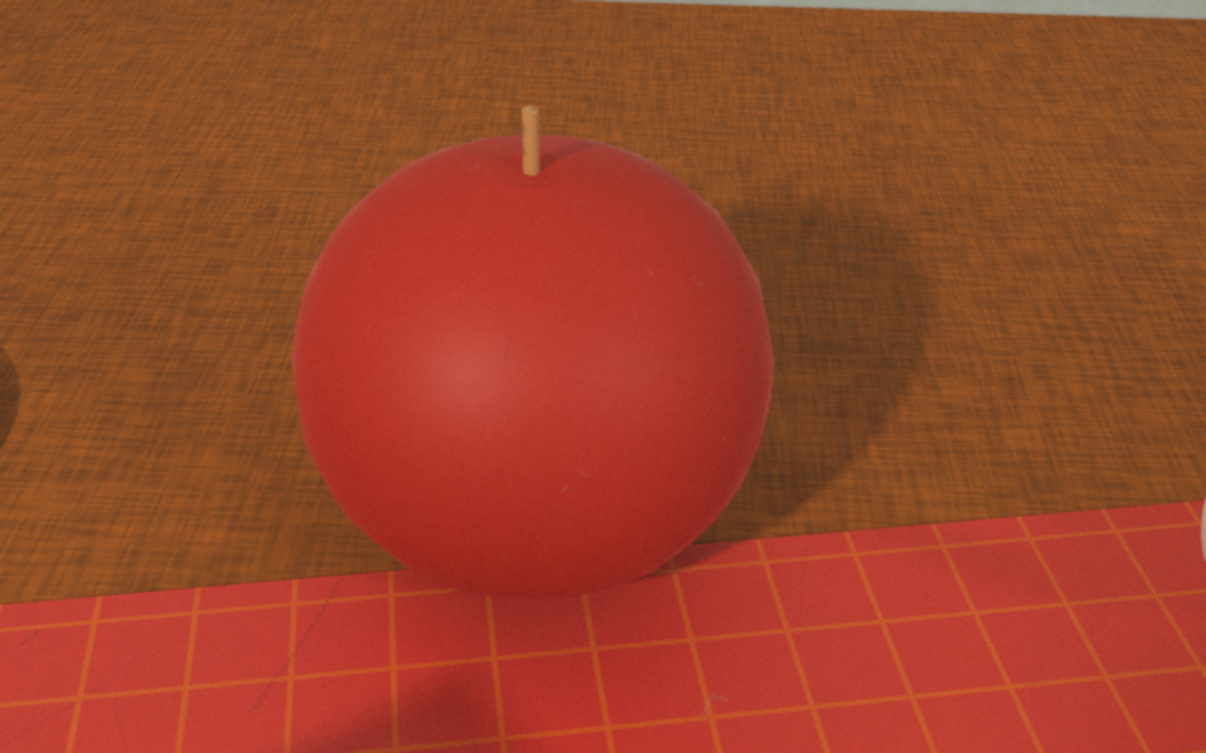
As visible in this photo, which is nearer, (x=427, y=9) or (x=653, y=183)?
(x=653, y=183)

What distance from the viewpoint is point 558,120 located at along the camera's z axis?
39.0cm

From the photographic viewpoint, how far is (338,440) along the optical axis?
0.210 metres

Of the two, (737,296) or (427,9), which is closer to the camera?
(737,296)

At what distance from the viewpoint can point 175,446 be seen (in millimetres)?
275

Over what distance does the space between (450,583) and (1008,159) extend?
222 mm

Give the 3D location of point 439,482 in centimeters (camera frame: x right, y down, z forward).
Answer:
(-2.3, 1.5, 20.1)

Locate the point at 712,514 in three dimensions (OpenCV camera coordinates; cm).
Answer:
(1.7, 2.2, 22.2)

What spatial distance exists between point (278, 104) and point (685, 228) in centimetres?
21.7

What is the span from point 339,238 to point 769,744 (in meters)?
0.103

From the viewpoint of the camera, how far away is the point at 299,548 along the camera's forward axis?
0.831 ft

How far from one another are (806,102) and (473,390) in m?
0.232

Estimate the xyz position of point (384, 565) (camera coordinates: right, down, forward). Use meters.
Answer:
(-0.039, 0.033, 0.250)

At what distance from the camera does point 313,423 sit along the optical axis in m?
0.215

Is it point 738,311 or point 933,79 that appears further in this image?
point 933,79

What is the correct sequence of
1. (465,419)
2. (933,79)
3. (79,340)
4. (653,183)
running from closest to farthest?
(465,419) < (653,183) < (79,340) < (933,79)

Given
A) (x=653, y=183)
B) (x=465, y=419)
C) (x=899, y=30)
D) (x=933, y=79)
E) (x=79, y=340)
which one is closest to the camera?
(x=465, y=419)

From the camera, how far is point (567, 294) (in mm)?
198

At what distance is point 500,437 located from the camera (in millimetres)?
197

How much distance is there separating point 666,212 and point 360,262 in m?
0.046

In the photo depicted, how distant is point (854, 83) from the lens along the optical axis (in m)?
0.411

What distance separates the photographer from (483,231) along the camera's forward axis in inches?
7.98

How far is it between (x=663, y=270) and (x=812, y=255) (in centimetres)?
13.8
